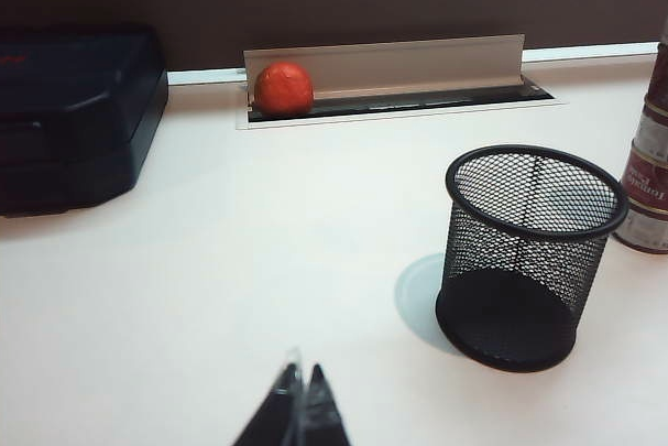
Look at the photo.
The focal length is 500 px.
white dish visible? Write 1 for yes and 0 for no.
0
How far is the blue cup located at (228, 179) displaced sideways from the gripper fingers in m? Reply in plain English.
No blue cup in view, so I can't say.
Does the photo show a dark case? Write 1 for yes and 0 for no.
1
